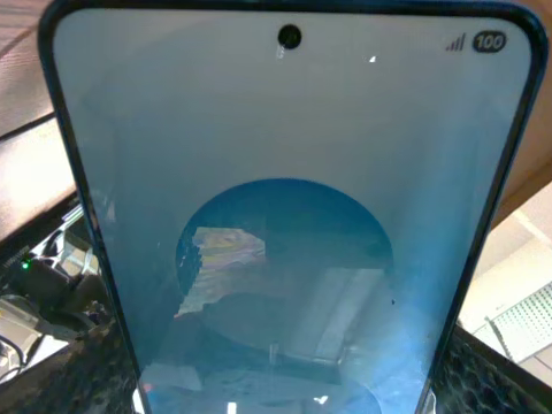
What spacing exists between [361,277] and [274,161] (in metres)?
0.031

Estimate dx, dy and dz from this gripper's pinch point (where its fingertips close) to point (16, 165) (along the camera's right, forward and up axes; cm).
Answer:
(-25.9, 28.1, 7.6)

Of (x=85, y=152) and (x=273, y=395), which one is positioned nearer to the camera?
(x=85, y=152)

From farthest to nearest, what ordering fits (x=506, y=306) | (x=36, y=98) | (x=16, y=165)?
(x=506, y=306)
(x=16, y=165)
(x=36, y=98)

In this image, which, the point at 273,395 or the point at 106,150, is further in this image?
the point at 273,395

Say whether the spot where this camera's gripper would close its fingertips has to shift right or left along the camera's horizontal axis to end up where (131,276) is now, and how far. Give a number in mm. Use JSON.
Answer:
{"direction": "left", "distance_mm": 32}

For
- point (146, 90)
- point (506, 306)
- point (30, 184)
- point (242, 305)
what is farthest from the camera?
point (506, 306)

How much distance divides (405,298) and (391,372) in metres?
0.022

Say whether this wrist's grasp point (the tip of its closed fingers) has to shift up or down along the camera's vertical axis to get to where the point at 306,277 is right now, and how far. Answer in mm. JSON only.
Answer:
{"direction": "up", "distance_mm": 19}

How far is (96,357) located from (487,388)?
0.255 ft

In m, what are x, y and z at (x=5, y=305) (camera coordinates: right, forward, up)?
(-0.345, 0.484, -0.125)

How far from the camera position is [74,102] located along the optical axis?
6.2 centimetres

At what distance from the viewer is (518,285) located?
2858 mm

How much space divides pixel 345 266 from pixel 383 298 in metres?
0.012

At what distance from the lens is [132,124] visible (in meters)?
0.063

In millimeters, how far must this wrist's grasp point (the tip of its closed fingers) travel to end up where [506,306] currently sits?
3374

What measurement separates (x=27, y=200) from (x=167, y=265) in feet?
1.554

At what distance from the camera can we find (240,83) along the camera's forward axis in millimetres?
59

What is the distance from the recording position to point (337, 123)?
0.199ft

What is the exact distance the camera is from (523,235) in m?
2.867

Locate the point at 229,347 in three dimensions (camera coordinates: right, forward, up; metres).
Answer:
(-0.011, 0.087, -0.033)

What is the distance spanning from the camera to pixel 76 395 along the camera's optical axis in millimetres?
71

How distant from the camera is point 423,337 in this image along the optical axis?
82 mm

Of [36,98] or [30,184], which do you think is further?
[30,184]

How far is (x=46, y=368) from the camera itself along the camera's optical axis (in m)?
0.066

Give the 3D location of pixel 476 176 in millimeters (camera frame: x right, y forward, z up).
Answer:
(35, 64, 5)

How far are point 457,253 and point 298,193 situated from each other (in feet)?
0.110
